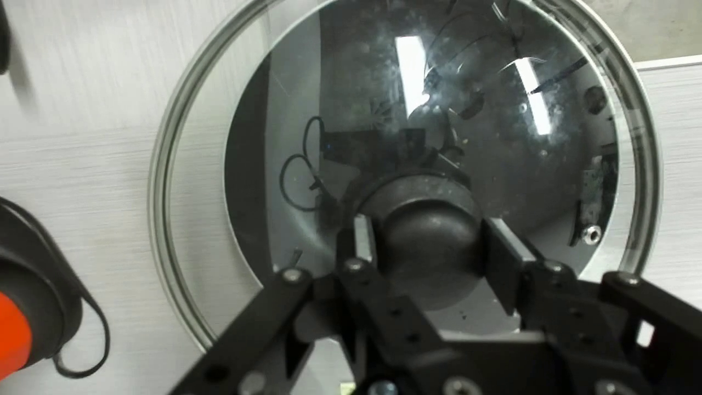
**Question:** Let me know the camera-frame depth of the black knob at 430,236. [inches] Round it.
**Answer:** ~6 inches

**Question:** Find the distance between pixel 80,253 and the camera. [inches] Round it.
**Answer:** ~16 inches

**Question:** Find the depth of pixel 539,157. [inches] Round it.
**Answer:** ~8 inches

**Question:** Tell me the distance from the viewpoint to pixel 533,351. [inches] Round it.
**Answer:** ~4 inches

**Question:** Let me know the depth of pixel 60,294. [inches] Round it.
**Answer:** ~16 inches

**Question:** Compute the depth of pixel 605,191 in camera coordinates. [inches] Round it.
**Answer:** ~8 inches

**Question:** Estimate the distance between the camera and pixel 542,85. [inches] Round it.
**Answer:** ~8 inches

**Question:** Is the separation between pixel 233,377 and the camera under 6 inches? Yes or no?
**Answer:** yes

